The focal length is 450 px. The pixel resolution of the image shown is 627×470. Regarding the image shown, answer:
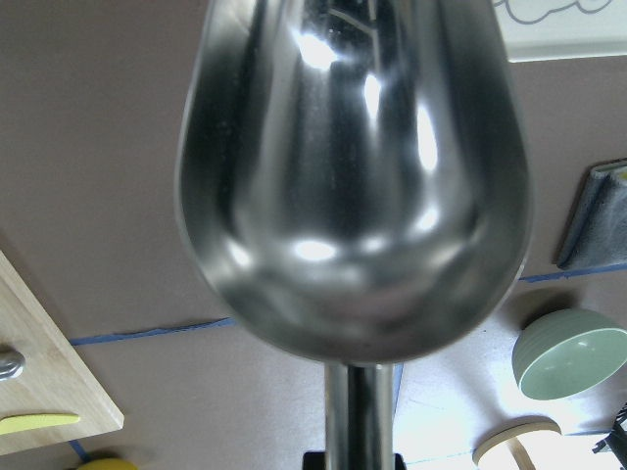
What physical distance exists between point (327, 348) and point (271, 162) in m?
0.06

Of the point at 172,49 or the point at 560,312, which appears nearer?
the point at 172,49

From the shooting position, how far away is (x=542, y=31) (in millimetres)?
314

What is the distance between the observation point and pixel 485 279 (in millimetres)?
144

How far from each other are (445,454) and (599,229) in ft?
1.58

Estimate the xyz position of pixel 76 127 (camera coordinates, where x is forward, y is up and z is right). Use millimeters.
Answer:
(304, 71, -160)

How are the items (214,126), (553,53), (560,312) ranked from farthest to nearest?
(560,312)
(553,53)
(214,126)

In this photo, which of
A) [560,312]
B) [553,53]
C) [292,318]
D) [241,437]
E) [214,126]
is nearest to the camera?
[292,318]

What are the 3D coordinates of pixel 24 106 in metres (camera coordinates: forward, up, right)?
(0.290, 0.082, -0.186)

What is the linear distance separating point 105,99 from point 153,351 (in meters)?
0.26

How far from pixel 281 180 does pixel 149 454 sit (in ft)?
1.86

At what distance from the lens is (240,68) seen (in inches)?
6.04

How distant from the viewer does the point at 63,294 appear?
0.39 metres

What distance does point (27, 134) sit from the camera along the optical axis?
301 mm

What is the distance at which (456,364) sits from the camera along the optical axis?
56.9 cm

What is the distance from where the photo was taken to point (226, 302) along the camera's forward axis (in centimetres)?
13.8

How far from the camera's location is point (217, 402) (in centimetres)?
53.5

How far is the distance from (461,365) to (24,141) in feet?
1.71

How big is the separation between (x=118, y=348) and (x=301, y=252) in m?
0.38

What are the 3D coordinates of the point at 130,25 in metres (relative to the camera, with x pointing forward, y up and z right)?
(0.272, 0.125, -0.111)

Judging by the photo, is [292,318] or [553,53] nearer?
[292,318]

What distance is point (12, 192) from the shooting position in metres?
0.33
